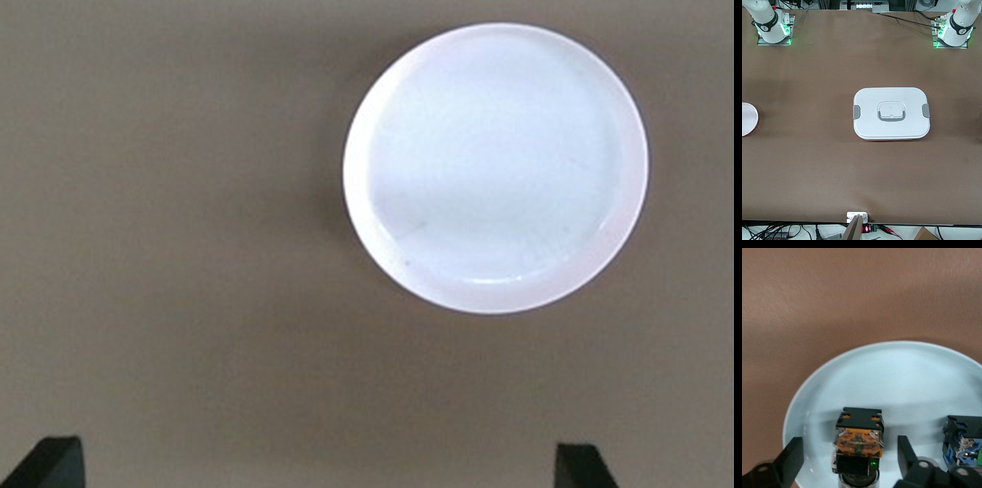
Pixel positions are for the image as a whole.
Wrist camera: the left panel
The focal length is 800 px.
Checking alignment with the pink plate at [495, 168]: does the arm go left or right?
right
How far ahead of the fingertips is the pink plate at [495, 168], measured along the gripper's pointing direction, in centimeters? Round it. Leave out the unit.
35
